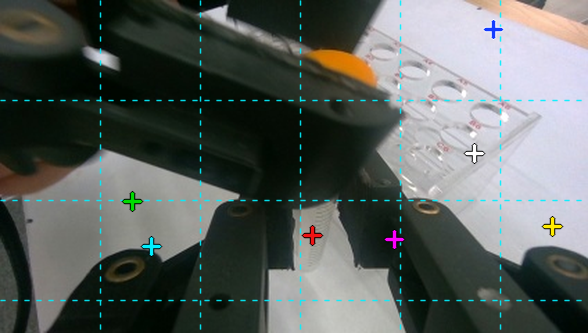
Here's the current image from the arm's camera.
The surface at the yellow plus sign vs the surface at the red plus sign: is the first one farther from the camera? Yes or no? Yes.
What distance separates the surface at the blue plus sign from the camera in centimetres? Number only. 32.8
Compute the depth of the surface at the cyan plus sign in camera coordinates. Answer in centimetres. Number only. 18.4
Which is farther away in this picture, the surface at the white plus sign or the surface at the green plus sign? surface at the green plus sign
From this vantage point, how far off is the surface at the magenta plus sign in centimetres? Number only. 7.9
